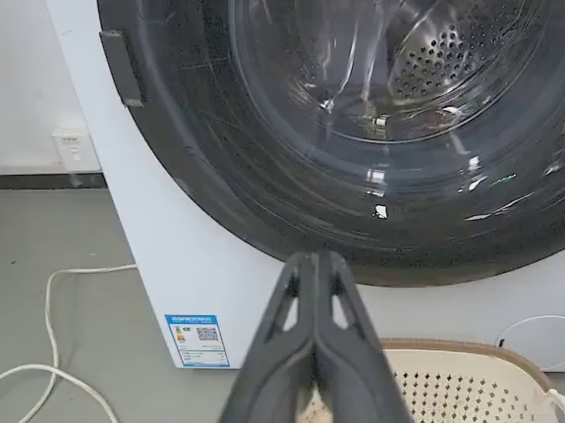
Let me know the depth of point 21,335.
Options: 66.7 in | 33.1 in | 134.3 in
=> 33.1 in
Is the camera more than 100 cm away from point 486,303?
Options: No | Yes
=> No
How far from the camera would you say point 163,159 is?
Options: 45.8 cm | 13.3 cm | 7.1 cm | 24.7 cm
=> 45.8 cm
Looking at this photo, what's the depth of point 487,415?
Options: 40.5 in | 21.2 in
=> 21.2 in
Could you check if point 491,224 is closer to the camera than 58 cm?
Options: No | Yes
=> Yes
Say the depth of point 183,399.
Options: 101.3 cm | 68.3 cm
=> 68.3 cm
